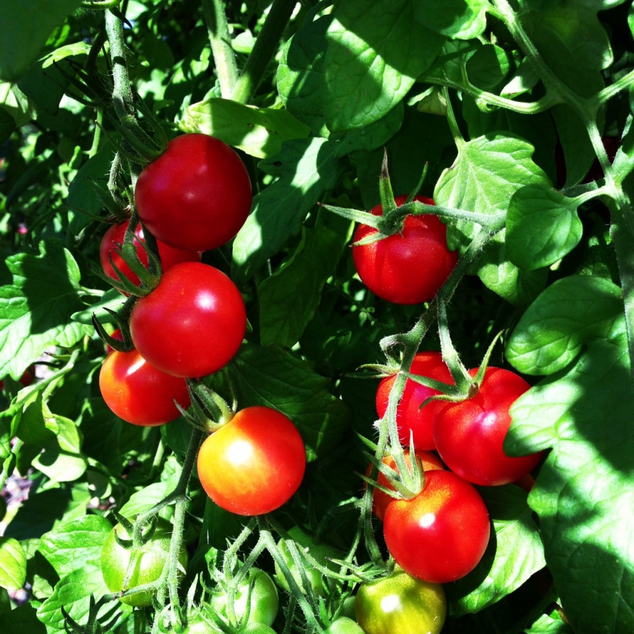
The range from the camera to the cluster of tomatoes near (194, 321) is 26.7 centimeters.
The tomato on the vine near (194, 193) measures 3.1 centimeters across.
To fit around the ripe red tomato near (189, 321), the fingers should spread 2.9 centimeters.
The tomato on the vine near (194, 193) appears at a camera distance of 27.8 centimeters.
